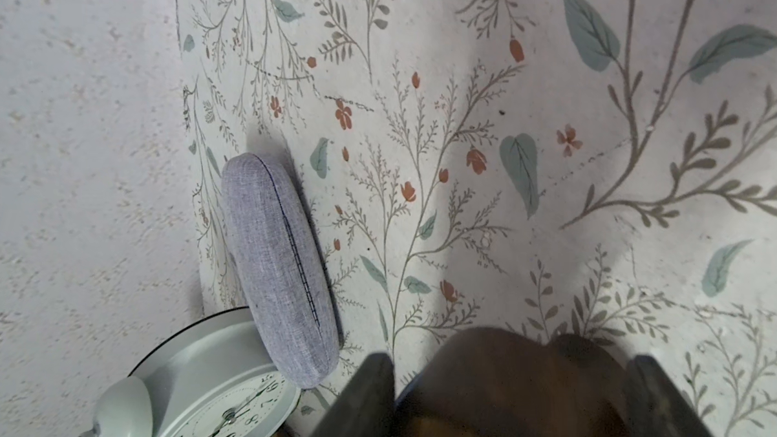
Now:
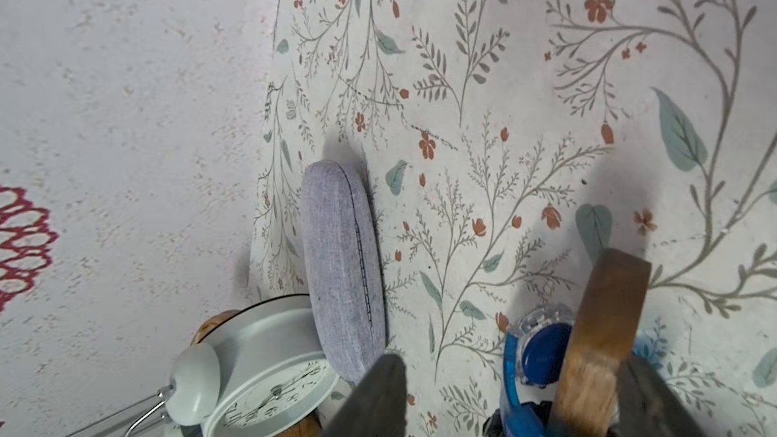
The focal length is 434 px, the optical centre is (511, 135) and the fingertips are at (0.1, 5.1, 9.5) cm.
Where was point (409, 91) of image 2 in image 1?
[316, 58]
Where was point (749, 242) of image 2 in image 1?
[677, 134]
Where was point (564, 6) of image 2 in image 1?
out of view
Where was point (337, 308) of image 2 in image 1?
[276, 312]
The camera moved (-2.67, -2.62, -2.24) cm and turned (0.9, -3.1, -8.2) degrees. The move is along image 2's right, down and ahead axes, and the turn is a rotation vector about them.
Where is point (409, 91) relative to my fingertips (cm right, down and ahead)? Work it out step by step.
Same point in image 1: (316, 58)
Lens distortion: small
Without the rotation = (316, 58) rotated by (-0.9, 3.1, 8.2) degrees = (356, 42)
Disparity in x = 356 - 409 = -53 px
Pixels from centre = 356 - 511 = -155 px
Depth = (focal length × move right - pixels from centre × move ahead) / disparity = (434 × (-2.67) - (-155) × (-2.24)) / (-53) = (-1158.78 - 347.2) / (-53) = -1505.98 / (-53) = 28.4 cm
Right of the camera ≈ -6.7 cm
Down from the camera ≈ -2.7 cm
Offset = (right, down, depth) - fingertips = (-6.7, -2.7, 28.4) - (0.1, 5.1, 9.5) = (-6.8, -7.8, 18.9) cm
Between the fingers? no
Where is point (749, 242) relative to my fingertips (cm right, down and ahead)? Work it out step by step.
Same point in image 1: (677, 134)
Lens distortion: small, but non-square pixels can throw off triangulation
Estimated depth ≈ 15.6 cm
Right of the camera ≈ 8.6 cm
Down from the camera ≈ 3.6 cm
Offset = (right, down, depth) - fingertips = (8.6, 3.6, 15.6) - (0.1, 5.1, 9.5) = (8.5, -1.5, 6.1) cm
Between the fingers? no
